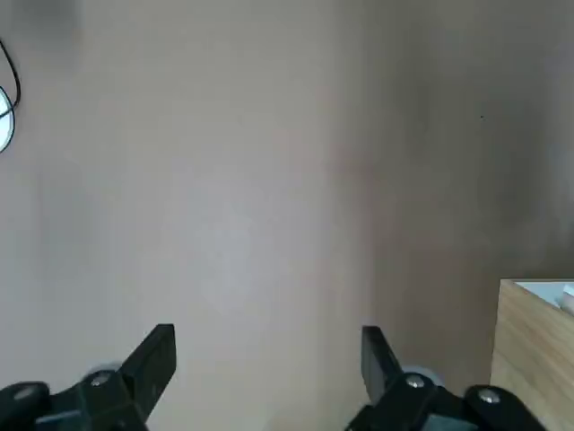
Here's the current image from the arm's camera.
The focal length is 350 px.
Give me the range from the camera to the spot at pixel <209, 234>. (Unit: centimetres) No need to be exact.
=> I'd estimate 58 centimetres.
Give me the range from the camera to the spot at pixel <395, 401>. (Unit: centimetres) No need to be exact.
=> I'd estimate 9 centimetres.
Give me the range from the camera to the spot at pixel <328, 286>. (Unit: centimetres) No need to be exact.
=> I'd estimate 59 centimetres.
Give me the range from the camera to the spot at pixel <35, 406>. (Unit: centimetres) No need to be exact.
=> I'd estimate 9 centimetres.
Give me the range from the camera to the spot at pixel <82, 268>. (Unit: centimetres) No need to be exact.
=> I'd estimate 60 centimetres.
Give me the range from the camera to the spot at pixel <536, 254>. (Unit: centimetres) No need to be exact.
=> I'd estimate 57 centimetres.
